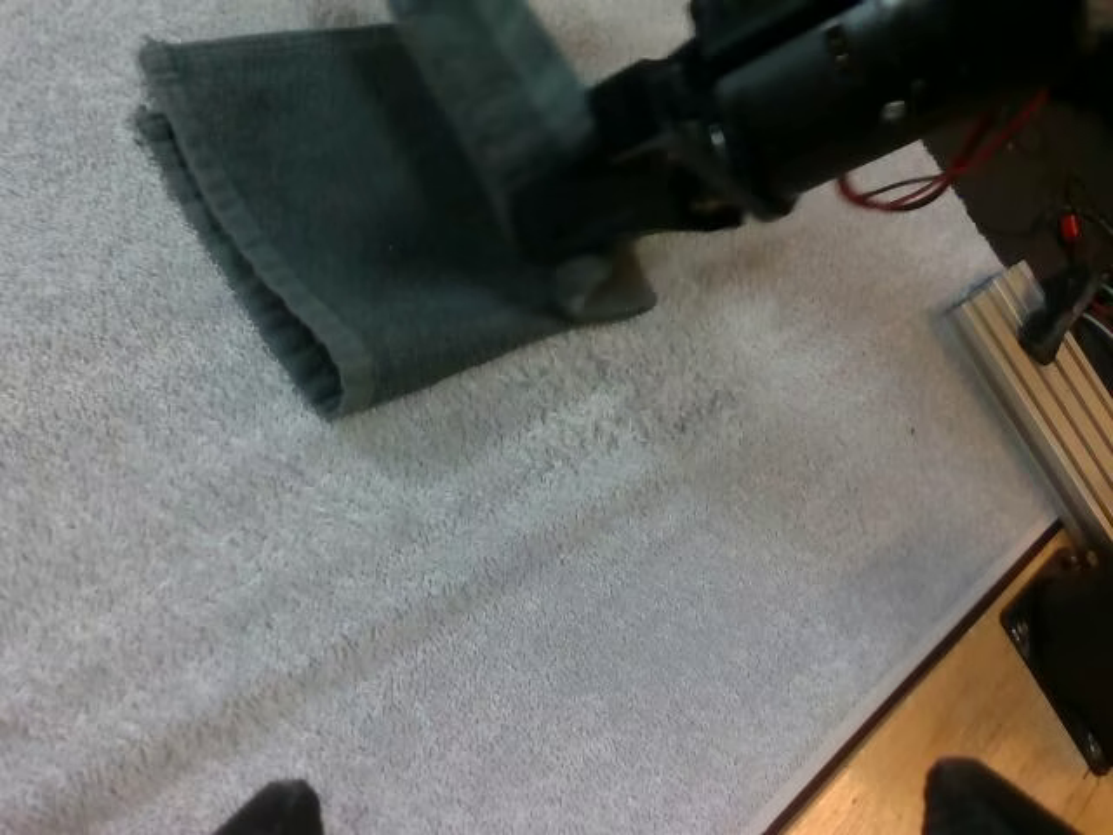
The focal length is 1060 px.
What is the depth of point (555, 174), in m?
0.331
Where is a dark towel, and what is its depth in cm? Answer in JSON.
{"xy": [310, 155], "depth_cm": 36.4}
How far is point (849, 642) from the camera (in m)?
0.445
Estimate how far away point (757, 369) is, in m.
0.467
